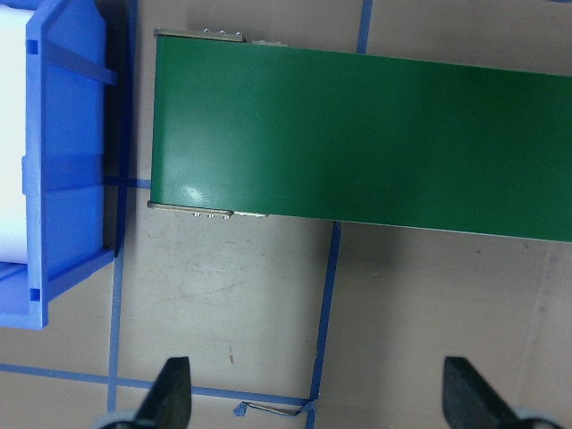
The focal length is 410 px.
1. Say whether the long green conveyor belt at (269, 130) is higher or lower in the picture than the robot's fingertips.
higher
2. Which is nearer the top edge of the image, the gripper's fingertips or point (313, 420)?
the gripper's fingertips
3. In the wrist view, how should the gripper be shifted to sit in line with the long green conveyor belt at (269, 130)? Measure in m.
0.032m to the left, 0.111m up
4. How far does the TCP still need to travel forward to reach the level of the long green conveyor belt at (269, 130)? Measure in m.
0.233m
